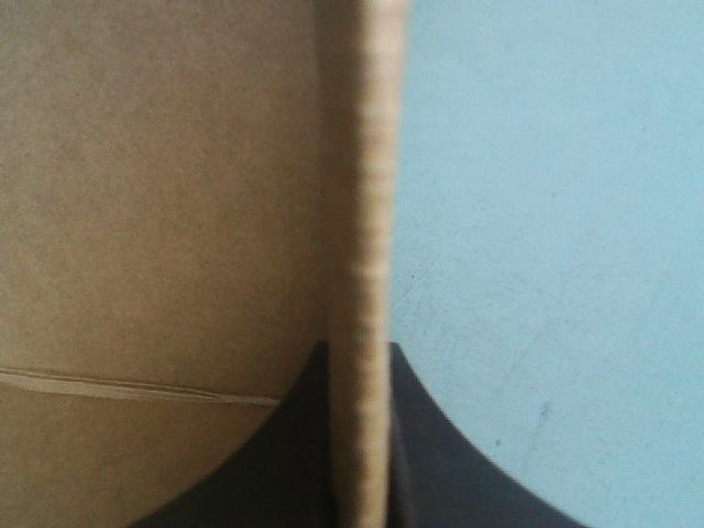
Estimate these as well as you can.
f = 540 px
Comparing the point at (x=677, y=473) with the point at (x=655, y=58), the nearer to the camera is the point at (x=677, y=473).
From the lens, the point at (x=689, y=231) is about 38.5 centimeters away.
From the look of it, the point at (x=196, y=184) is 17.7 centimeters from the camera.
Seen from the camera, the point at (x=100, y=193) lies at a depth of 17.5 centimeters.
Measured from the camera, the point at (x=549, y=348) is 36.3 centimeters away.
The point at (x=416, y=420) sits 8.6 centimeters from the camera.
